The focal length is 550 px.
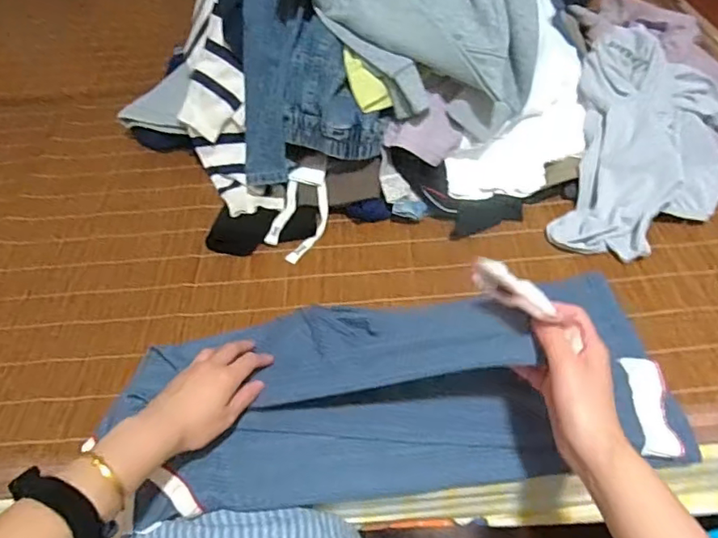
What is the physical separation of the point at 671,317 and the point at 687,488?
17.8cm

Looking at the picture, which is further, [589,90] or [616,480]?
[589,90]

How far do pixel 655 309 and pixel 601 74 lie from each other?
13.87 inches

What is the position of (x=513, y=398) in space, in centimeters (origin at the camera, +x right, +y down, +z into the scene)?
(15.3, 12.7, 55.4)

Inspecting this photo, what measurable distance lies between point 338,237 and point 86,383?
34.7cm

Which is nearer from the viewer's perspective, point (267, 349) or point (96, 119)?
point (267, 349)

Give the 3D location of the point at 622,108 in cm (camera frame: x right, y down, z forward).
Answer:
(34.9, -21.3, 72.0)

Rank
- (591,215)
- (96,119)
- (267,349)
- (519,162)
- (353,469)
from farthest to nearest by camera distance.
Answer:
(96,119) → (519,162) → (591,215) → (267,349) → (353,469)

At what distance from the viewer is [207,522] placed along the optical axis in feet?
1.709

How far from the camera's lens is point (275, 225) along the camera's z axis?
0.755 m

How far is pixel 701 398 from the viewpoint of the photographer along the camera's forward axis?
21.89 inches

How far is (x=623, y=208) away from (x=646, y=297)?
11.8cm

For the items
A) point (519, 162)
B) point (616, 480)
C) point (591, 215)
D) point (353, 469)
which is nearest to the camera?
point (616, 480)

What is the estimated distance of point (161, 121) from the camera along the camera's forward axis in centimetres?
89.5

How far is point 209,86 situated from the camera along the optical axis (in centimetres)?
80.0

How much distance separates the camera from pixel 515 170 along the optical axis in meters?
0.764

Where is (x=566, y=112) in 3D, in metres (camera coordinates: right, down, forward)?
(0.301, -0.228, 0.791)

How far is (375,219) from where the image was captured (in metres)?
0.761

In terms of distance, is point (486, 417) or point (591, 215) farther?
point (591, 215)

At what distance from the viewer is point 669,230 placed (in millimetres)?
706

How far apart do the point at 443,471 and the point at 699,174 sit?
19.45 inches

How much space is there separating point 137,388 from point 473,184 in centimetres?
48.2

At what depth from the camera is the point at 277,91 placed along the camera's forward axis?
0.712m
